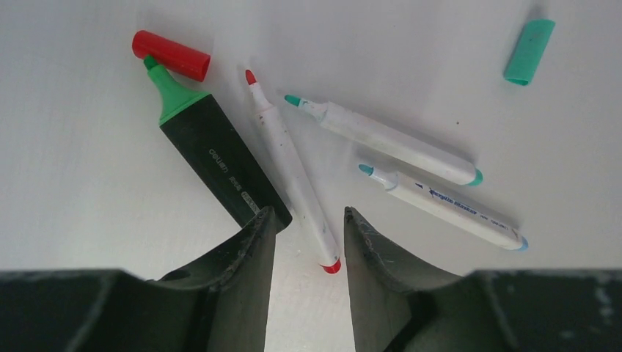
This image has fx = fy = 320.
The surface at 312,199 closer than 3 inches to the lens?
No
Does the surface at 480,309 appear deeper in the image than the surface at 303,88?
No
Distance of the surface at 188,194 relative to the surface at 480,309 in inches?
5.9 inches
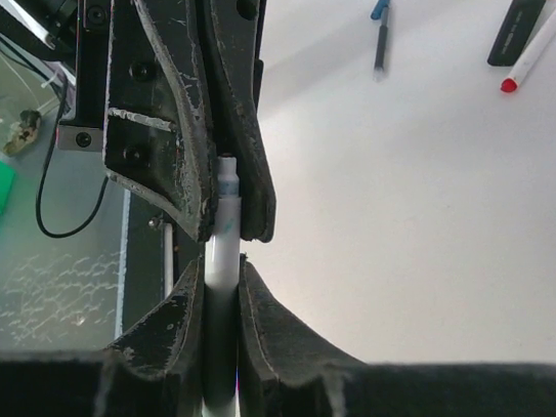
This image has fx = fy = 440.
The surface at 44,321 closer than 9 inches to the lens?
No
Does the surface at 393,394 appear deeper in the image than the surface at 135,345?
No
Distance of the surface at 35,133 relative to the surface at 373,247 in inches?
28.7 inches
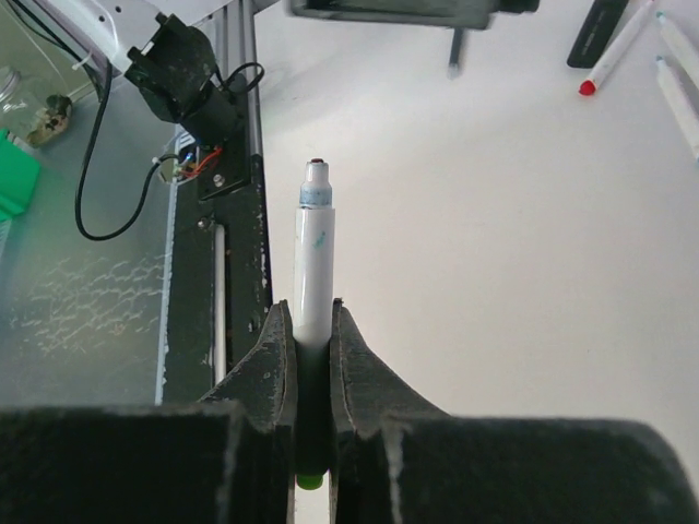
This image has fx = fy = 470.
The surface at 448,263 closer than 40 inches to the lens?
Yes
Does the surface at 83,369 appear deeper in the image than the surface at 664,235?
Yes
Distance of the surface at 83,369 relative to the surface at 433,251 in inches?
15.5 inches
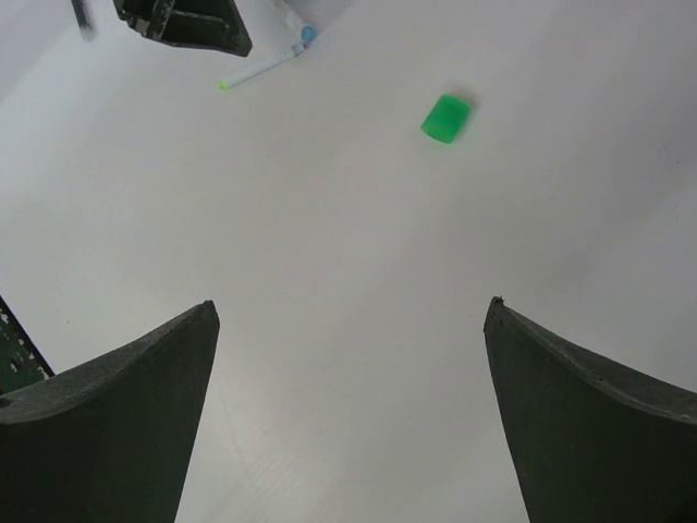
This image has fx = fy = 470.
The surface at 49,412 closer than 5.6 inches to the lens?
Yes
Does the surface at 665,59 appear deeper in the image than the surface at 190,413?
Yes
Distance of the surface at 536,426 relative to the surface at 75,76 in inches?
20.4 inches
